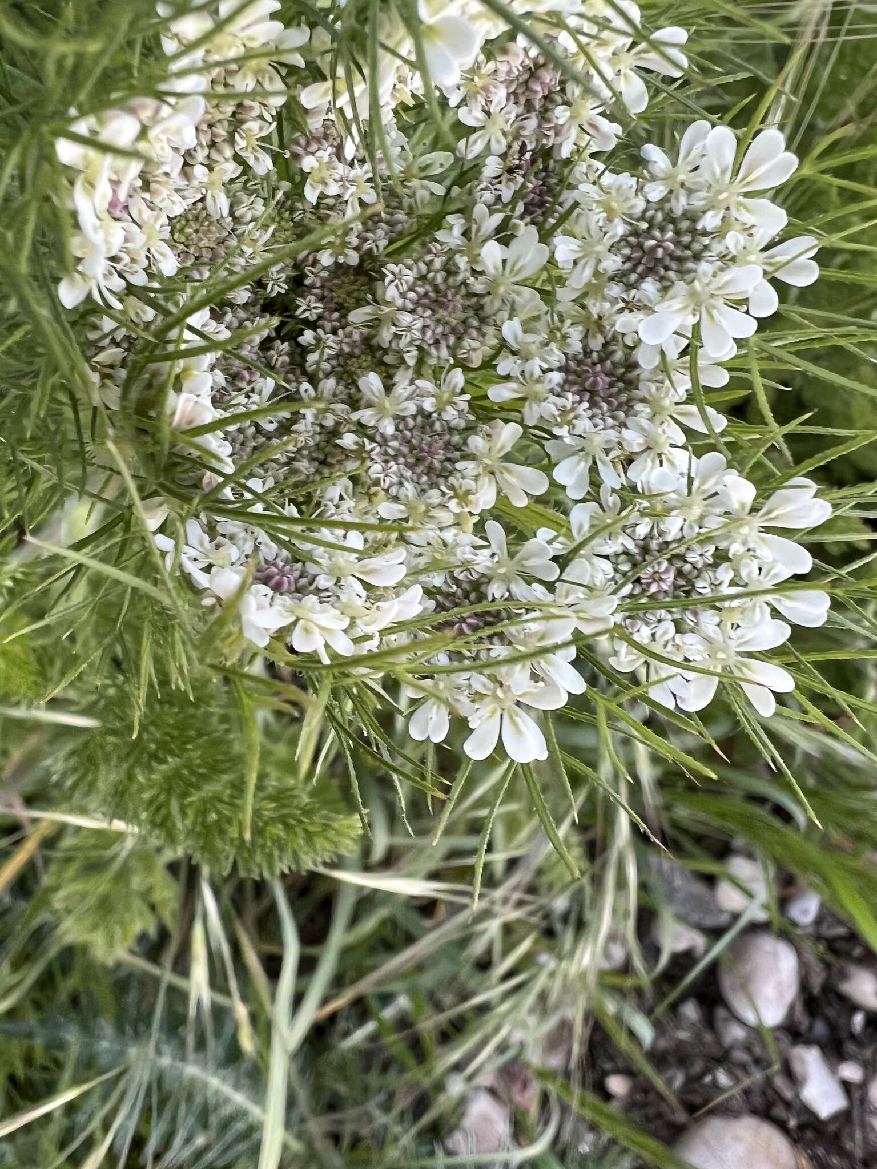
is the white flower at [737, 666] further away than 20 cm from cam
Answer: no
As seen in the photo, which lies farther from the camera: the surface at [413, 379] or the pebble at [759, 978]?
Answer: pebble at [759, 978]
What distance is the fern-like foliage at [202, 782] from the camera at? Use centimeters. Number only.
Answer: 16.5
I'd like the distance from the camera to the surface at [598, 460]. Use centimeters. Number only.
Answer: 12.1
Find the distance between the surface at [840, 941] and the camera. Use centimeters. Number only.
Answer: 23.5
